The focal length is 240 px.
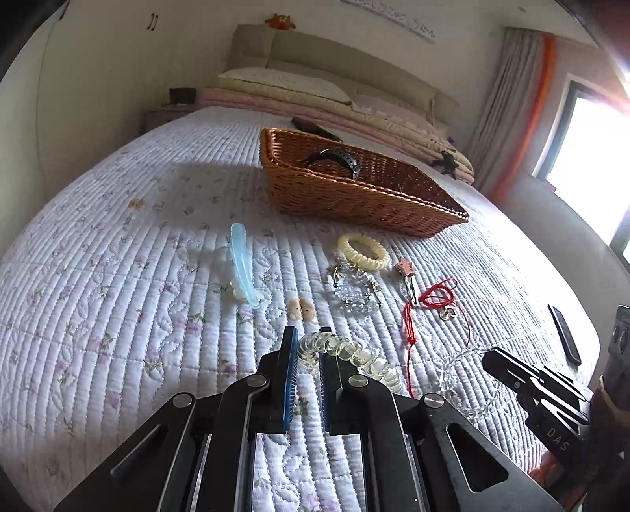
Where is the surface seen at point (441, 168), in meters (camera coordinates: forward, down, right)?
(1.205, -0.602, 0.780)

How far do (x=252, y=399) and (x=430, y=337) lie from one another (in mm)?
168

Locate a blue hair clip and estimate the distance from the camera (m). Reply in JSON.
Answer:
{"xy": [244, 268], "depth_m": 0.176}

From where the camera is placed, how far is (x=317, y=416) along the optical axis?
0.117m

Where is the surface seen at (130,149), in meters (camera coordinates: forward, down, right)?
(0.312, -0.219, -0.328)

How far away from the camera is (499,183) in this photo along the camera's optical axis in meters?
1.558

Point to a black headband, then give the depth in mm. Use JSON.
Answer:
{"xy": [335, 156], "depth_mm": 237}

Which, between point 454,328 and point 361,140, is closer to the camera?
point 454,328

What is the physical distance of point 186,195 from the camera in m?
0.238

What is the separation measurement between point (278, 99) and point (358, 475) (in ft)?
4.195

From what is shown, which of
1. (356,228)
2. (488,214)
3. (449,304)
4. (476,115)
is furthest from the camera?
(476,115)

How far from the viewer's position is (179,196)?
232mm

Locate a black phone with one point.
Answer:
(565, 335)

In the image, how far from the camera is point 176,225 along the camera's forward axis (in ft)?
0.647

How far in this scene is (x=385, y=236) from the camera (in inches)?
11.36

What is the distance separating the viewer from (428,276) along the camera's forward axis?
25.4cm

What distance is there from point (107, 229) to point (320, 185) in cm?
20.8

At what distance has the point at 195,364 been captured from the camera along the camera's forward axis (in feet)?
0.387

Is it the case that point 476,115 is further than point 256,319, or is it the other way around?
point 476,115

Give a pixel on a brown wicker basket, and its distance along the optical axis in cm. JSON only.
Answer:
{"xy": [354, 197], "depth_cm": 23.7}

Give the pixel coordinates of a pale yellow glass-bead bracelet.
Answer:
(354,355)

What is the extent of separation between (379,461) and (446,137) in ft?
7.778
